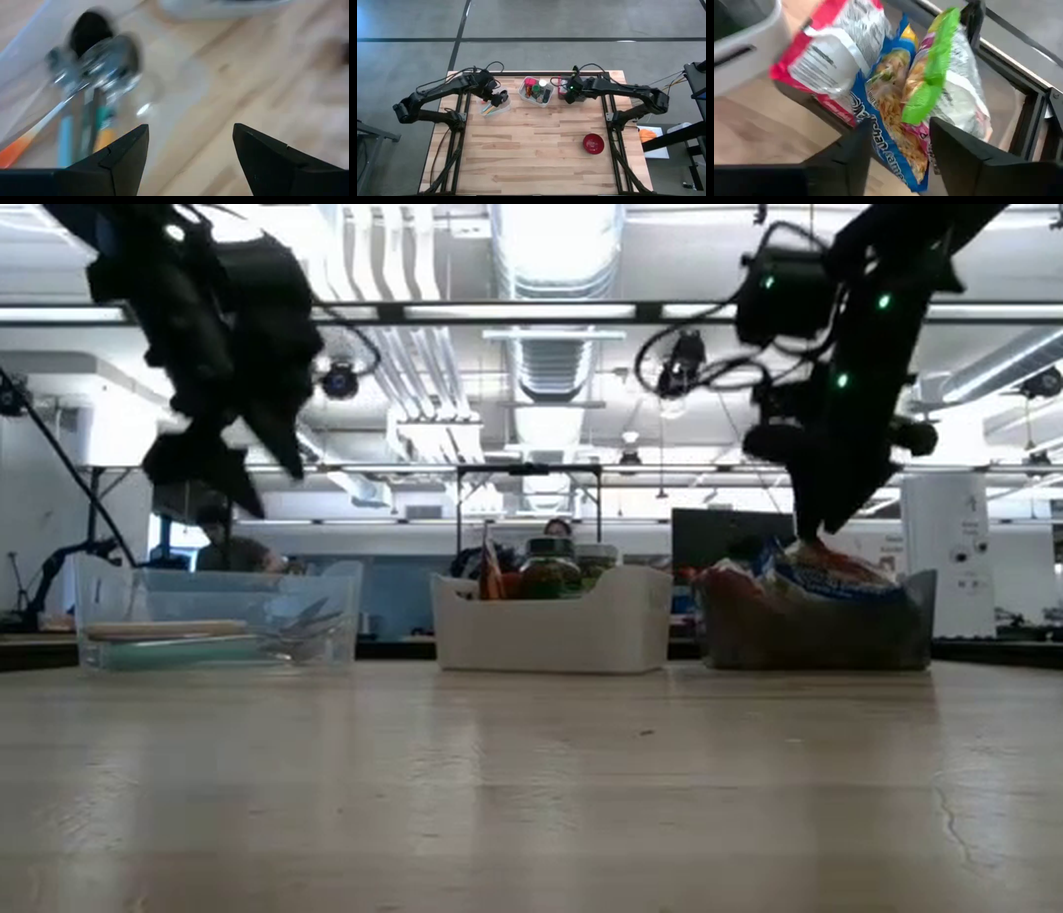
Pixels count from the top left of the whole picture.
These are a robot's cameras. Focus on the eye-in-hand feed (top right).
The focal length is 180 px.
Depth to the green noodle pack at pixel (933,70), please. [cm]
~11.4 cm.
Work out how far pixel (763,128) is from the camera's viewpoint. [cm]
~19.6 cm.
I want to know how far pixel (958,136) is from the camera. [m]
~0.081 m.
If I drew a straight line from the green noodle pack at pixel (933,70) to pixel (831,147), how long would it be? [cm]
~7.7 cm.
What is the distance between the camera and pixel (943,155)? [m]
~0.087 m.
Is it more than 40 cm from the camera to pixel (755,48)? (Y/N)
N.
